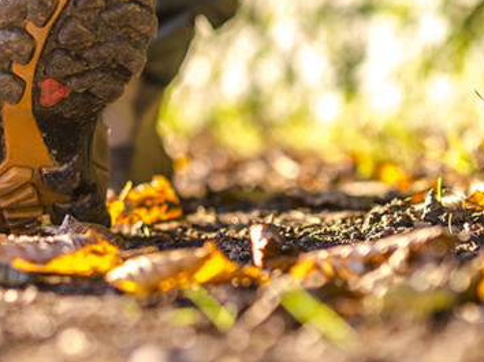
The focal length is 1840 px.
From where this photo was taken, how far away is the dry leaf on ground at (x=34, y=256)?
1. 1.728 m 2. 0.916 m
2

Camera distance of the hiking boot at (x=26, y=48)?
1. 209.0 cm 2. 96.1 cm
2

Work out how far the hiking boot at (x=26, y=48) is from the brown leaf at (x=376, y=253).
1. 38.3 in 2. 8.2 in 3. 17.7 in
2

